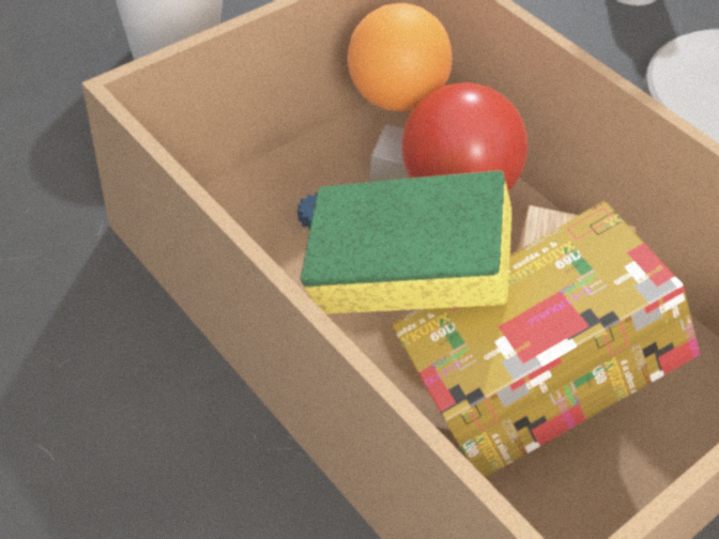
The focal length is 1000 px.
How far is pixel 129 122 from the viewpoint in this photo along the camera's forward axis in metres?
0.550

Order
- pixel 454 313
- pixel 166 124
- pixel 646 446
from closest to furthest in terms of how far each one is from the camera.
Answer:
pixel 454 313
pixel 646 446
pixel 166 124

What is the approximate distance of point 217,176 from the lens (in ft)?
2.260

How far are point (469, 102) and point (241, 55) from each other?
14.6 cm

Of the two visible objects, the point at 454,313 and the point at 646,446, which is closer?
the point at 454,313

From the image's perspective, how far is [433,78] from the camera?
0.629 metres

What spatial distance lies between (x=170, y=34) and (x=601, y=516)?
0.439 m

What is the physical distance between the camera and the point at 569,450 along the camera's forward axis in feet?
1.864

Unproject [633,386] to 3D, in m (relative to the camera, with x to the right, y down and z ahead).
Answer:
(0.141, 0.060, 0.519)

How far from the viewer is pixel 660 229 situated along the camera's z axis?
62.3 cm

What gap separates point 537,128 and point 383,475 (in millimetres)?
286

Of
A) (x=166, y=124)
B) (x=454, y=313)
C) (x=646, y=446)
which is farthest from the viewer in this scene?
(x=166, y=124)

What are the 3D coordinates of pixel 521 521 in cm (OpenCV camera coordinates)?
(6.6, 10.3, 41.1)

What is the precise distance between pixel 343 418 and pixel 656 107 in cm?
26.1

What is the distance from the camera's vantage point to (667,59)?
2.583 ft

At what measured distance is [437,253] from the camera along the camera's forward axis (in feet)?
1.649

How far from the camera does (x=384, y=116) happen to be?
0.742 metres

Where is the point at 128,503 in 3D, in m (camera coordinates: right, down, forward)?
(-0.123, 0.125, 0.534)

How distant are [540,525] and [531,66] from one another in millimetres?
288

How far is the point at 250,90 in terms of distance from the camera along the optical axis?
0.655 meters

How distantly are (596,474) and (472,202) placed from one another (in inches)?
6.71
